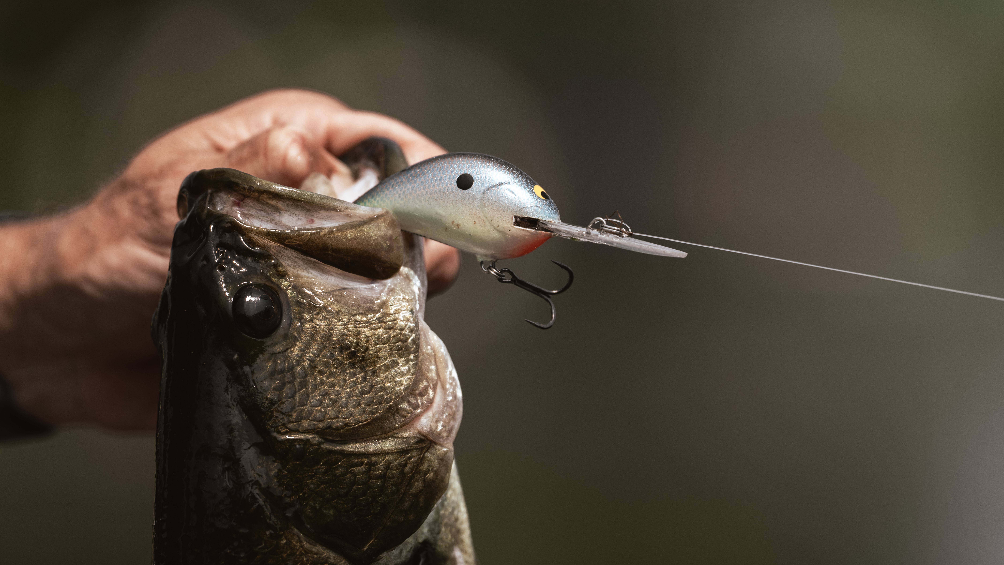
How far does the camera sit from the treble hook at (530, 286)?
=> 20.5 cm
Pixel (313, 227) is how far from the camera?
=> 18.6 cm
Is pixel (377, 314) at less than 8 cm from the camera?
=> no
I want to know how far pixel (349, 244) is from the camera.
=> 18.8 cm
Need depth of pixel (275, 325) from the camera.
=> 18.1 cm
